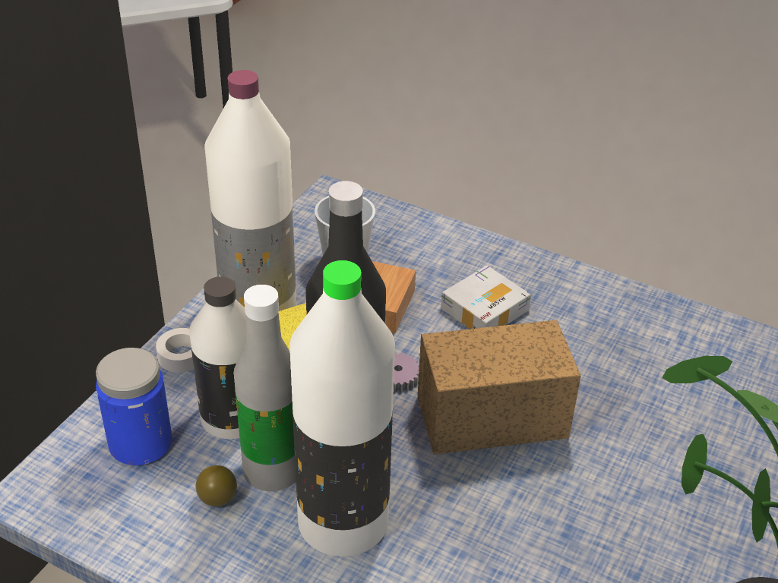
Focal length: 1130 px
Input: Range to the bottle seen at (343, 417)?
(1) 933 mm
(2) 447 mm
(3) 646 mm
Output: (1)
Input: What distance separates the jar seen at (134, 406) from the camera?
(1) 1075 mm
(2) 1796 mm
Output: (1)
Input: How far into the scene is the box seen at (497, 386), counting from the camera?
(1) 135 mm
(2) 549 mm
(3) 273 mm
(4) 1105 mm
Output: (4)
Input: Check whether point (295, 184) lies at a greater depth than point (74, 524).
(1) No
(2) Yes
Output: (2)
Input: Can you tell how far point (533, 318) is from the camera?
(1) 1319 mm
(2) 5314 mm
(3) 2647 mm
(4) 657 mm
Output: (1)
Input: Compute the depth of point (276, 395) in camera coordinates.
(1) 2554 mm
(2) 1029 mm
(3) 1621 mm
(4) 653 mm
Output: (2)
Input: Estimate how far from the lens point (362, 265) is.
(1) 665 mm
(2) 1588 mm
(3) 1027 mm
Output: (3)
